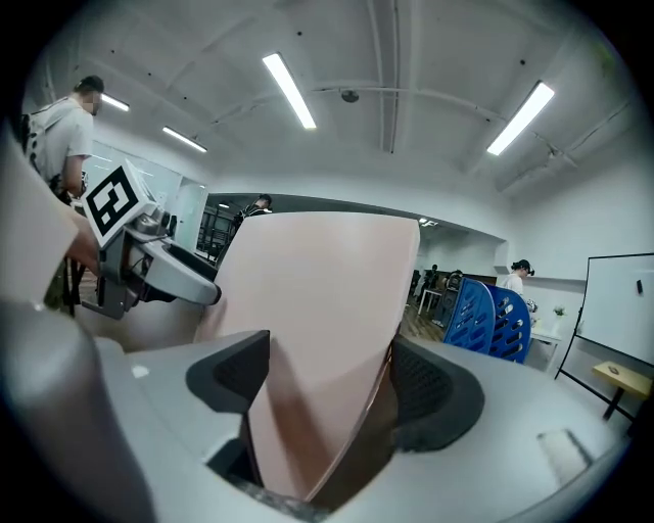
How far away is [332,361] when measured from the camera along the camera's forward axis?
80 mm

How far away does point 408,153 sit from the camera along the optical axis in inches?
98.83

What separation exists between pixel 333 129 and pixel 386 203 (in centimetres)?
186.0

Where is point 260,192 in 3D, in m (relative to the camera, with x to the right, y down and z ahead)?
(-1.738, -1.670, 3.467)

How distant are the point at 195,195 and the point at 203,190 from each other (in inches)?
12.51

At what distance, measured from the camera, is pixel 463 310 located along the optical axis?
0.19 meters

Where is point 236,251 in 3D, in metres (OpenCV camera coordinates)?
(-0.098, -0.008, 0.147)

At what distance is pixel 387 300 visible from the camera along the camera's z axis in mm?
83

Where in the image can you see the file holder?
[492, 317]

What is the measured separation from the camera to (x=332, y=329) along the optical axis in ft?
0.29

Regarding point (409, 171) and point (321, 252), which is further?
point (409, 171)

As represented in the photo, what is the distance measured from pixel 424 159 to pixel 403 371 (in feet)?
11.76

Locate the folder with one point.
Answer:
[317, 327]

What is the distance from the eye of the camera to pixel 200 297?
4.83 inches

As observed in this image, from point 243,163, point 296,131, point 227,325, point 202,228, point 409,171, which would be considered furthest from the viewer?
point 202,228

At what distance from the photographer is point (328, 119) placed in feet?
7.56

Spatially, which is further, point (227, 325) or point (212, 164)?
point (212, 164)

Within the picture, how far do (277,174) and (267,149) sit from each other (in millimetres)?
932

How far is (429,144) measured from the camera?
6.975ft
